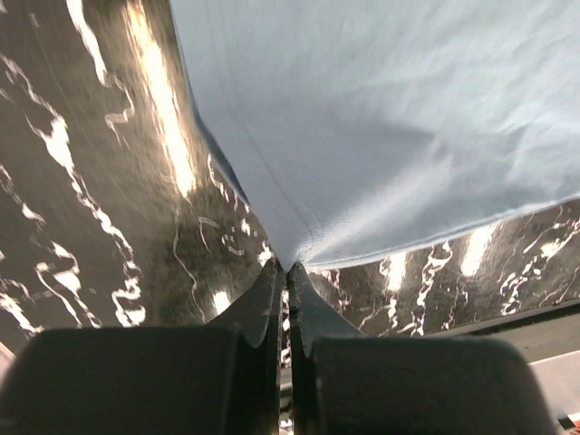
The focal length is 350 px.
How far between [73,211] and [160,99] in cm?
9.5

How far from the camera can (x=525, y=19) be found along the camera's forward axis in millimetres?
206

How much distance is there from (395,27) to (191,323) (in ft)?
0.91

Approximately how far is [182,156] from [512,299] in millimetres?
415

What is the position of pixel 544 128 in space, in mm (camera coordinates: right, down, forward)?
(182, -67, 251)

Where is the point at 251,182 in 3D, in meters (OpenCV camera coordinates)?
(-0.027, -0.026, 0.238)

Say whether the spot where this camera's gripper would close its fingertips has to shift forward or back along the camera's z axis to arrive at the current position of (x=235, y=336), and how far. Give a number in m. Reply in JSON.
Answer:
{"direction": "back", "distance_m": 0.109}

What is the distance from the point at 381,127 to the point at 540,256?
27.3 centimetres

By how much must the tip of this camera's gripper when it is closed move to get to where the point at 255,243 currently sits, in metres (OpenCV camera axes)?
(-0.026, -0.002, 0.124)

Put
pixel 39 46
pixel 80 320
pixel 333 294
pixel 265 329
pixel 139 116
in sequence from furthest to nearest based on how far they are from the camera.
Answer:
pixel 333 294
pixel 80 320
pixel 139 116
pixel 39 46
pixel 265 329

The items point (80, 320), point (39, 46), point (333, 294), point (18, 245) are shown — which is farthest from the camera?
point (333, 294)

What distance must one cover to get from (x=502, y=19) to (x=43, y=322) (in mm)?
381

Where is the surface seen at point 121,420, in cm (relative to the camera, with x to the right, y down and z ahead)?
(-1.4, 1.7, 2.9)

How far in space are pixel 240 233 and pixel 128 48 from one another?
0.451ft

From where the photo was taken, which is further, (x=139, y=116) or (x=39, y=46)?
(x=139, y=116)

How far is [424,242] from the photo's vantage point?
29.7 cm

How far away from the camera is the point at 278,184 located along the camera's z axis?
244mm

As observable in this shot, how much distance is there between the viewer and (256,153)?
22.7 cm

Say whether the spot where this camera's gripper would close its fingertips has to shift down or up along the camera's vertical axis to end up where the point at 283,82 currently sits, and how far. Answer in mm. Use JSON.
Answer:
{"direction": "up", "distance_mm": 99}

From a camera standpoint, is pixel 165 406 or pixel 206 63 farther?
pixel 206 63

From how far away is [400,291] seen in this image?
0.36 meters

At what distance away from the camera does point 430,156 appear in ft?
0.82

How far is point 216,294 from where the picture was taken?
30.0 cm

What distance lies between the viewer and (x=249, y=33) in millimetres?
180

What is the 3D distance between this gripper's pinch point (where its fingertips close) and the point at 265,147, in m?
0.10

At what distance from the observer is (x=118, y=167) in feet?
0.69

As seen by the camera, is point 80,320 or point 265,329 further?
point 80,320
